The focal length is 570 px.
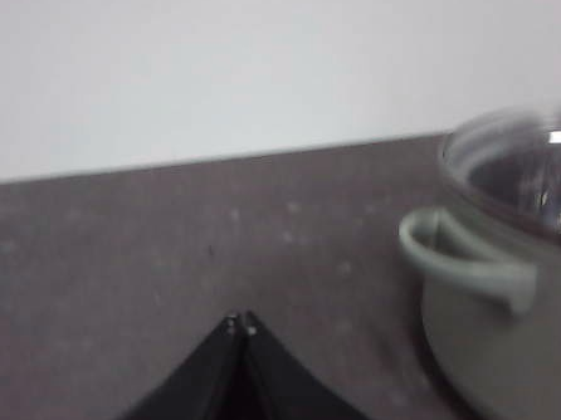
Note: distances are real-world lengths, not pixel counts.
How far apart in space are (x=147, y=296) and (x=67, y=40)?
0.396 meters

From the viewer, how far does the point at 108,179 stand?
76.1cm

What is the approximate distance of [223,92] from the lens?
0.771 meters

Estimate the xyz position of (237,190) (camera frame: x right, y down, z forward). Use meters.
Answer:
(-0.053, -0.024, 0.692)

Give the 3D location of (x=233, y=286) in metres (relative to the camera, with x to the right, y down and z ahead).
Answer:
(-0.041, 0.066, 0.488)

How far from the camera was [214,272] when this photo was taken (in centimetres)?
51.3

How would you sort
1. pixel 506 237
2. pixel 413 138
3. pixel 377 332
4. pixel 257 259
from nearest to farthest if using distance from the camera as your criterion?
1. pixel 506 237
2. pixel 377 332
3. pixel 257 259
4. pixel 413 138

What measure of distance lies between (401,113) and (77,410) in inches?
24.29

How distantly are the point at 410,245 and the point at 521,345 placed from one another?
0.066 meters

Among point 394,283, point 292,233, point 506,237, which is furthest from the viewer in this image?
point 292,233

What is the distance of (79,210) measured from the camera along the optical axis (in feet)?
2.175

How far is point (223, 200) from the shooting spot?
66.5 centimetres

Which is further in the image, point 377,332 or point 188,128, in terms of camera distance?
point 188,128

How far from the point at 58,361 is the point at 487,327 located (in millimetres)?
292

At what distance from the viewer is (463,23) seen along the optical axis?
782 mm

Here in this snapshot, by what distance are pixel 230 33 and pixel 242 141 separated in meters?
0.147

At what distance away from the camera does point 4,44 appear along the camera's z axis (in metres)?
0.694

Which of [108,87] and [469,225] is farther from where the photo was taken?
[108,87]

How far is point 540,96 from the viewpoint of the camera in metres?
0.849

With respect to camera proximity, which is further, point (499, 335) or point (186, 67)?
point (186, 67)

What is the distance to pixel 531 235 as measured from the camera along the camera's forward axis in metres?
0.256

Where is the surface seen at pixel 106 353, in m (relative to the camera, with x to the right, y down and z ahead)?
(-0.128, 0.106, 0.411)

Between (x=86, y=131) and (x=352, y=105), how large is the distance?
36.9cm
